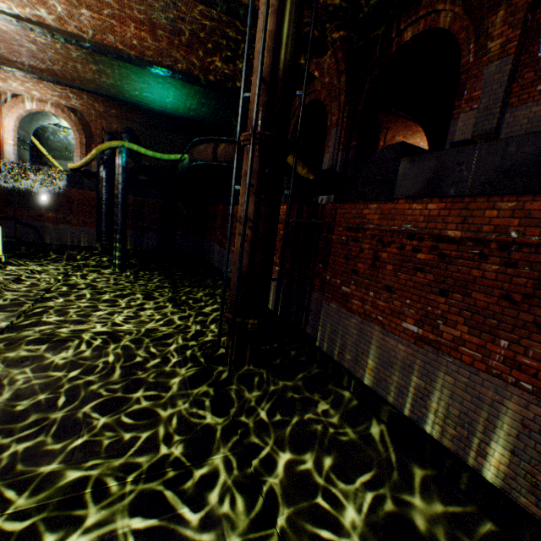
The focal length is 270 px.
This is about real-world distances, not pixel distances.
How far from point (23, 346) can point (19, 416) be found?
107 inches

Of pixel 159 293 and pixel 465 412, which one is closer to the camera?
pixel 465 412

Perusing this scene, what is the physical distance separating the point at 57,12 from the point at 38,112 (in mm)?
14185

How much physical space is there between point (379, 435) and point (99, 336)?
765 centimetres

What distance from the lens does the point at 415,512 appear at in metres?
3.43

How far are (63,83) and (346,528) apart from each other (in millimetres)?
19897

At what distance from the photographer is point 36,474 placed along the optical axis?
378 centimetres

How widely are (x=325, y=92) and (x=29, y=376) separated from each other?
12.7m

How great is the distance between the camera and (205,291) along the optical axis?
12.8 meters

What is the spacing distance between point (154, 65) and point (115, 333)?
1058 cm

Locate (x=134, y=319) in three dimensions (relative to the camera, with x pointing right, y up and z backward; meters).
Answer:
(-4.89, -1.78, -9.75)

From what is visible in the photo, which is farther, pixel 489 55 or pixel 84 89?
pixel 84 89

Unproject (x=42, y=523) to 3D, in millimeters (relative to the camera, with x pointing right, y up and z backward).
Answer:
(-2693, -2992, -3197)

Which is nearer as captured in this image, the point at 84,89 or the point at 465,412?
the point at 465,412

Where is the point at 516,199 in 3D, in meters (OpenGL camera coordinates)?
(2.99, 0.86, -3.29)

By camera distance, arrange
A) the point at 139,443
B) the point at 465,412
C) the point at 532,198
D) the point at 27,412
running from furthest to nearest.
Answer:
the point at 27,412, the point at 139,443, the point at 465,412, the point at 532,198

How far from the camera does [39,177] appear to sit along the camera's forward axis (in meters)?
16.6

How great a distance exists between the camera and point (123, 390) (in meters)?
5.96

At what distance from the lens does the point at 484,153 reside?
3557mm

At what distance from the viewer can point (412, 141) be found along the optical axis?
16.0 meters

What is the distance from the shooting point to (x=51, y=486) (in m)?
3.62

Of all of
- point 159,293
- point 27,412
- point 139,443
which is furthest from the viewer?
point 159,293

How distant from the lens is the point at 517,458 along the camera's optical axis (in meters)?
3.19
